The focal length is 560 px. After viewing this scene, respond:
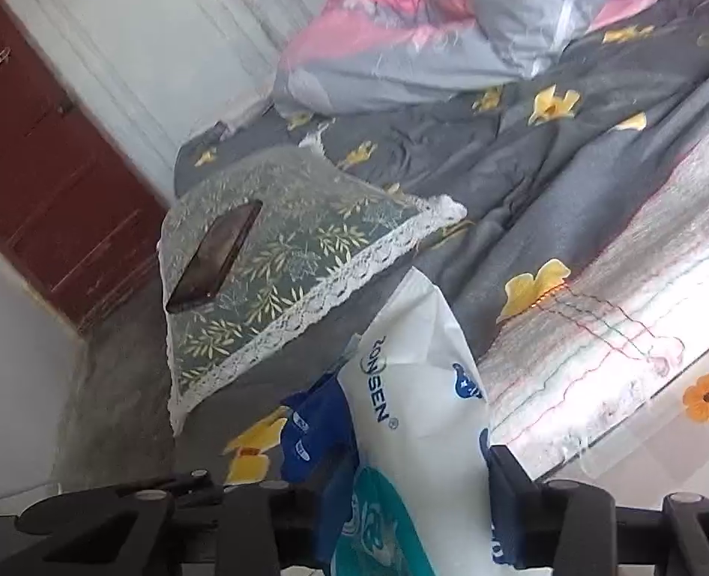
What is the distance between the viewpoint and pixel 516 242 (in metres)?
0.418

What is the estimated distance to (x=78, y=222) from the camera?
250.2 centimetres

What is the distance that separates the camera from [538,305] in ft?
1.205

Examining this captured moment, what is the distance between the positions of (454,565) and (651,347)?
0.231 meters

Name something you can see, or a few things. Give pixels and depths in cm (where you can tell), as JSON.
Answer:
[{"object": "phone", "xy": [215, 254], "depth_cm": 64.3}, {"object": "lace-edged pillow", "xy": [294, 262]}]

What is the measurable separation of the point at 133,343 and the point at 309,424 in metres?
2.396

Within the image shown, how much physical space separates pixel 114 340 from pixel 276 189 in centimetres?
211.1

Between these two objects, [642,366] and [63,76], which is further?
[63,76]

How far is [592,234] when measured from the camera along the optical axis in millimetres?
400

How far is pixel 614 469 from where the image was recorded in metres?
0.304

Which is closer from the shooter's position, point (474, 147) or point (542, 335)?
point (542, 335)

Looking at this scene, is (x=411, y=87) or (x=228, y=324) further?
(x=411, y=87)

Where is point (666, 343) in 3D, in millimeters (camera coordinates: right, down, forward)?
(178, 30, 284)

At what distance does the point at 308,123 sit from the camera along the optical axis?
1071 mm

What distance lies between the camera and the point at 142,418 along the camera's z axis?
1842 mm

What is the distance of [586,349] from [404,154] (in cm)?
49.9

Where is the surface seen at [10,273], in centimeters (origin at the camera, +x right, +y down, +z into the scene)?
(-175.1, -10.3, 246.0)

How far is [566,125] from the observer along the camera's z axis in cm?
54.1
